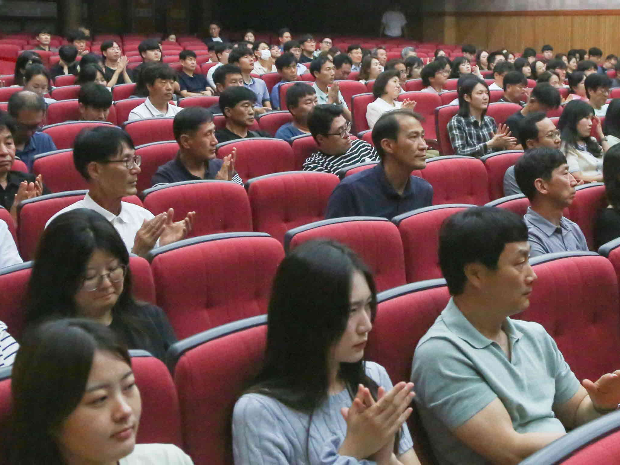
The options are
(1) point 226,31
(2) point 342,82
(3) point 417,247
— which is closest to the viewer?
(3) point 417,247

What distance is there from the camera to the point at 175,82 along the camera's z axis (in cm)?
677

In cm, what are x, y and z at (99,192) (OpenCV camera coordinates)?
(-69, -13, 348)

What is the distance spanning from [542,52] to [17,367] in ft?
47.1

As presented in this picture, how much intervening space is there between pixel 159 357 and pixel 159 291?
1.28 ft

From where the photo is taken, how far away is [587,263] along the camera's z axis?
9.05ft

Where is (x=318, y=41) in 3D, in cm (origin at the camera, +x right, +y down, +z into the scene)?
(15, -311, 1681)

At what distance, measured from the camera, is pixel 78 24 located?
1394 cm

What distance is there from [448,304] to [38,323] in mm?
876

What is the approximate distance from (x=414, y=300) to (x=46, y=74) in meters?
5.60

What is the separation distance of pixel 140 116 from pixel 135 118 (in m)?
0.07

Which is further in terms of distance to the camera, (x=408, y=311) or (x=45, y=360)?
(x=408, y=311)

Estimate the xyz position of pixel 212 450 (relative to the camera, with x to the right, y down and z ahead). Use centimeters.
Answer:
(-18, 41, 195)

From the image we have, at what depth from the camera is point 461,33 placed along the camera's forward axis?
18.0m

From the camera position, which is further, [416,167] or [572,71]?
[572,71]

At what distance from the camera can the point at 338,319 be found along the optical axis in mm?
1911

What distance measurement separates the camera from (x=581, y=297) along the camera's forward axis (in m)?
2.74

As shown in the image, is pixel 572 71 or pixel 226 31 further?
pixel 226 31

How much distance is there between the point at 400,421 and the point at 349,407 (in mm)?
121

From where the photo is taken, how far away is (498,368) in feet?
7.06

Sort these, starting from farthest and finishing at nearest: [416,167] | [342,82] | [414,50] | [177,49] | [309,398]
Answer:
[414,50]
[177,49]
[342,82]
[416,167]
[309,398]

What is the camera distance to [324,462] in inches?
73.4

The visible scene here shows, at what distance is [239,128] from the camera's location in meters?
5.66
